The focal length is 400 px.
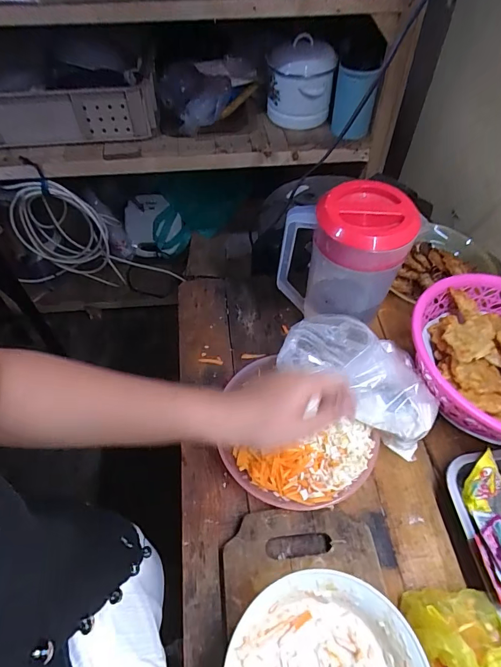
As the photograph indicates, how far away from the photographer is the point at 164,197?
1.44m

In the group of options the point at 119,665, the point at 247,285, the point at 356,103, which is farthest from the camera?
the point at 356,103

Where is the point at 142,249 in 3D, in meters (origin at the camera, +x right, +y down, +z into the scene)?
(-0.389, -0.301, 1.458)

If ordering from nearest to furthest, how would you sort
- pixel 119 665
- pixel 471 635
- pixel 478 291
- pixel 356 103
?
pixel 119 665 → pixel 471 635 → pixel 478 291 → pixel 356 103

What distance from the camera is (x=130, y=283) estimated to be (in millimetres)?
1386

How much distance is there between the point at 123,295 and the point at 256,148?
26.66 inches

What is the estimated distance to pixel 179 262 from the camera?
1531 millimetres

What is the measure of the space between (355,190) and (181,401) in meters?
0.36

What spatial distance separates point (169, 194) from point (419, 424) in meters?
1.20

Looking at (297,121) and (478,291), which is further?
(297,121)

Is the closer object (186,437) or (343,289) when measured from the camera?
(186,437)

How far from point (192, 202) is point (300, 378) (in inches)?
48.28

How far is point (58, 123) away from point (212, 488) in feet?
2.98

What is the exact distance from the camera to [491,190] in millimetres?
797

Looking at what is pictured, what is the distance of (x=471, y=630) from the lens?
41.1 cm

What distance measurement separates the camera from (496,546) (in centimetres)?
45.2

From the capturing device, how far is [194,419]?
0.35 meters

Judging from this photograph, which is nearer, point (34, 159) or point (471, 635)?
point (471, 635)

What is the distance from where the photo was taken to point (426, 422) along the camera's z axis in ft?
1.71

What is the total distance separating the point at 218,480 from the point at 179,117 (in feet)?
3.14

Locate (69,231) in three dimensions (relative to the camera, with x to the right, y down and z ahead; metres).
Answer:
(-0.550, -0.311, 1.226)

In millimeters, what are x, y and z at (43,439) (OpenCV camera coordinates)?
(-169, 86, 329)

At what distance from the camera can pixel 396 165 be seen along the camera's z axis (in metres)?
1.32
